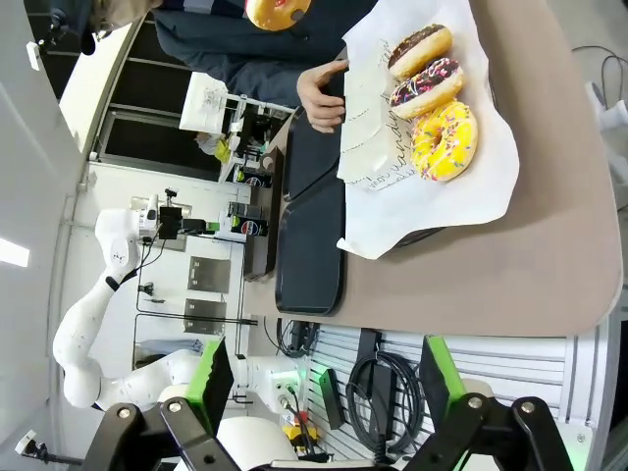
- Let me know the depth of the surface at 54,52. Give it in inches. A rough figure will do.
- Around 107 in.
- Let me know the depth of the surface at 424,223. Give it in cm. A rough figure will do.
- Around 37 cm.
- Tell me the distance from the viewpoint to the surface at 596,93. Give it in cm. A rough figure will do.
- Around 34 cm.
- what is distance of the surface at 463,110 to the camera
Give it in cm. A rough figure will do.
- Around 32 cm.
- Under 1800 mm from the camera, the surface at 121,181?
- No.
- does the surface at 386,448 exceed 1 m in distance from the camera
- No.
